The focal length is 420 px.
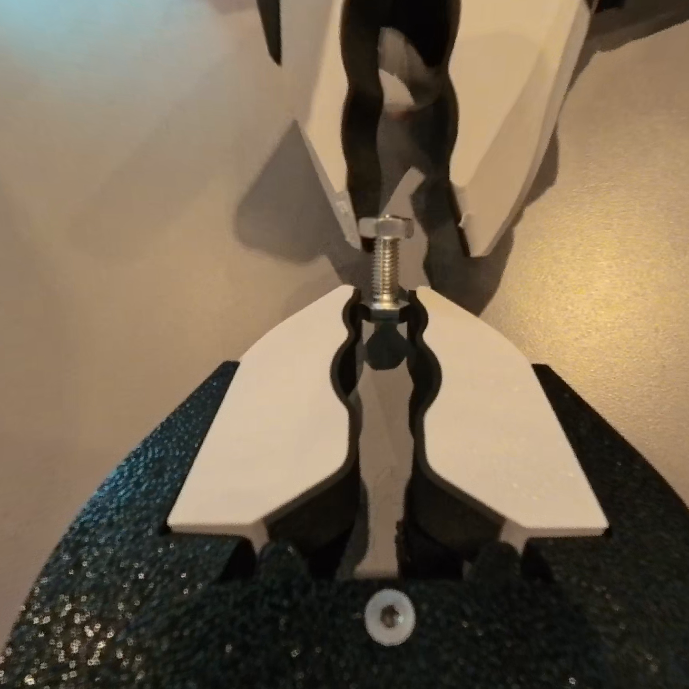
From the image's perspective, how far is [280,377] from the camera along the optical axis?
0.304ft

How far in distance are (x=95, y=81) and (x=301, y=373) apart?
0.236m

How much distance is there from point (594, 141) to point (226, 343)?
0.153m

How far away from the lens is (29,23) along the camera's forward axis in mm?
264

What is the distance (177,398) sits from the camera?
168mm

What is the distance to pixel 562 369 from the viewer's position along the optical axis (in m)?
0.126

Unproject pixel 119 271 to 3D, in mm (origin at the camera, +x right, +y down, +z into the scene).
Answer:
(-97, -33, 193)

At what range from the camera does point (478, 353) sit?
0.316ft

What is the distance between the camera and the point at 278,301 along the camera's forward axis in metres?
0.164

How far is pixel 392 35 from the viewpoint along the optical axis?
0.124 meters

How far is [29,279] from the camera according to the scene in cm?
20.9

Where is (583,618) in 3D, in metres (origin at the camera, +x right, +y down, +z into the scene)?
(0.028, 0.032, 0.049)

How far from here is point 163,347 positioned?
17.6cm

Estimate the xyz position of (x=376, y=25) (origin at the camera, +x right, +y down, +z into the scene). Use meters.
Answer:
(0.009, -0.087, 0.111)

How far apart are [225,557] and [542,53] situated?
0.343ft

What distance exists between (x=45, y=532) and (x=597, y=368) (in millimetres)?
203

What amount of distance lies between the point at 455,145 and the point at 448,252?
0.056m

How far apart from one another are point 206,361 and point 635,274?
0.501 feet
